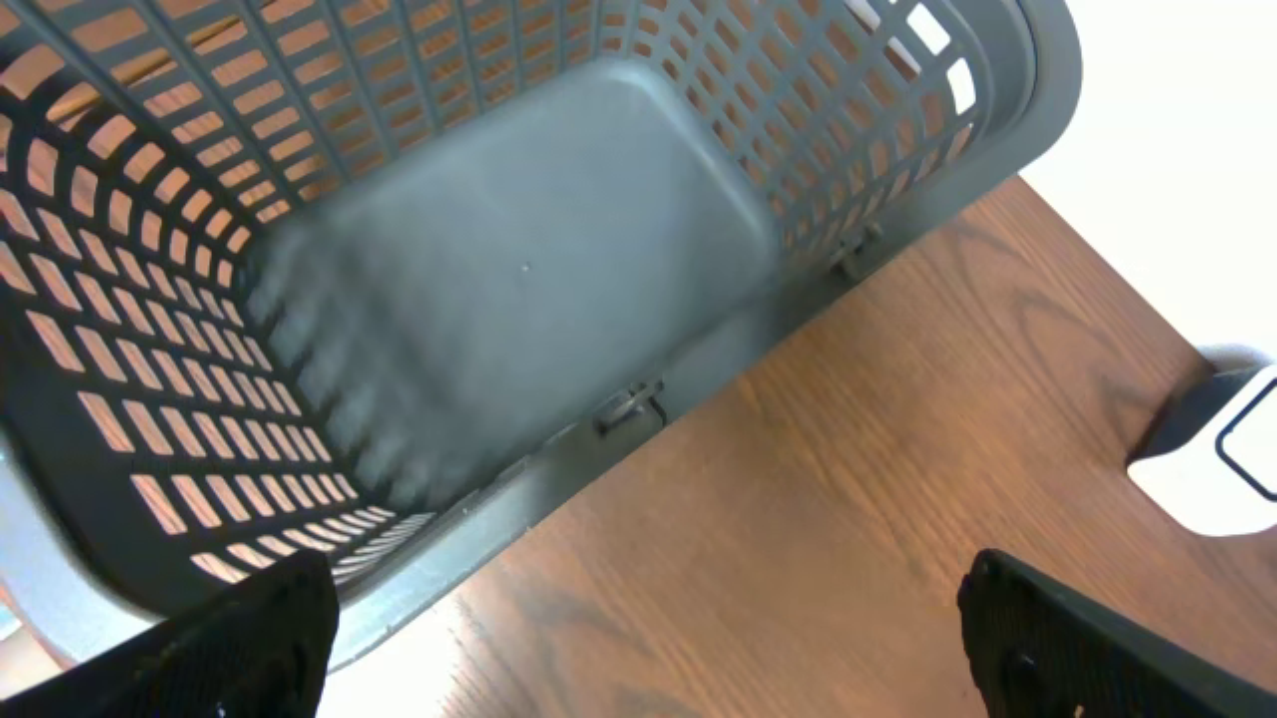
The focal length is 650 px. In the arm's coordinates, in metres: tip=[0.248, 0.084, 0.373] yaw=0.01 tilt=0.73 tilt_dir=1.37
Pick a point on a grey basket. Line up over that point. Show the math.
Grey basket: at (344, 375)
Where the gripper would land: (542, 537)
Offset right in the picture ≈ -0.146 m
Offset up in the picture ≈ 0.110 m
Picture right, in the arm's axes = (cos(yaw), sin(yaw)) = (cos(0.01), sin(0.01)) = (1.000, 0.010)
Picture up, in the arm's axes = (-sin(yaw), cos(yaw)) = (-0.010, 1.000)
Move = offset right * picture right + offset up * picture up = -0.146 * (1.000, 0.010) + 0.110 * (-0.010, 1.000) = (-0.147, 0.109) m
Target = tip + move = (0.248, 0.084) + (-0.147, 0.109) = (0.101, 0.193) m
Distance to move = sqrt((-0.147)^2 + 0.109^2) = 0.183 m
Lined up already (within 0.02 m)? 0.183 >= 0.02, so no
